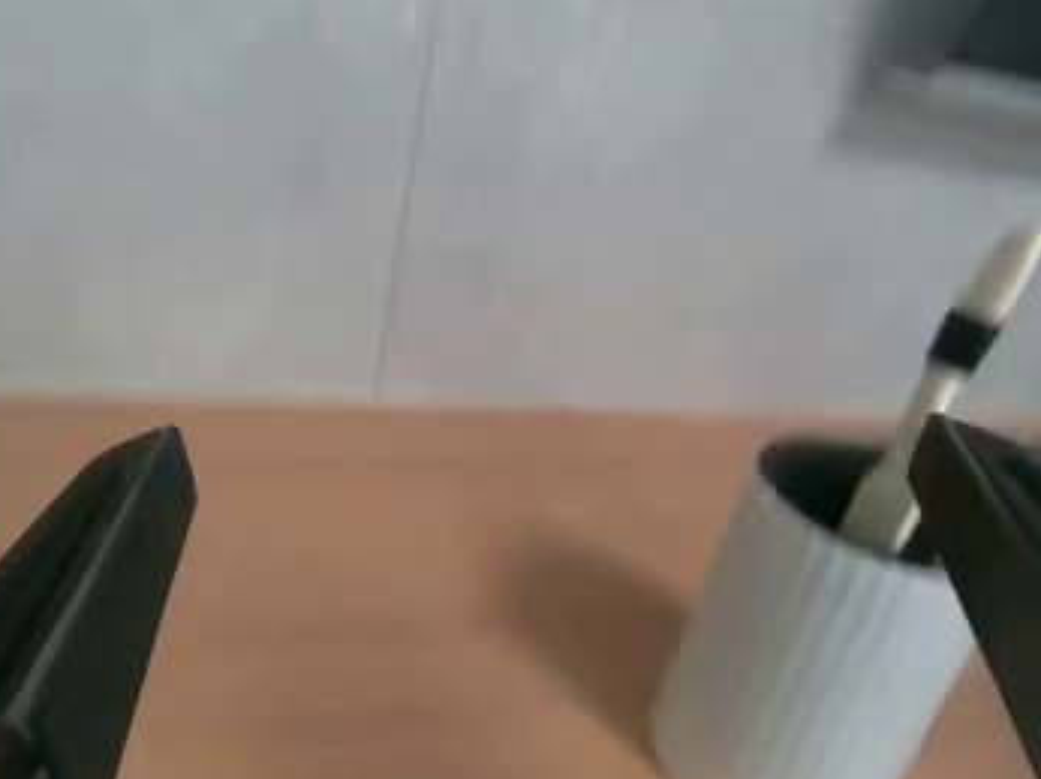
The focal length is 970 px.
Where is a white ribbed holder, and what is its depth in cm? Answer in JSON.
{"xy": [825, 642], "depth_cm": 45.2}
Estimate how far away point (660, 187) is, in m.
0.865
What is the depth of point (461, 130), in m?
0.778
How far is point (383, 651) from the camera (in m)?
0.592
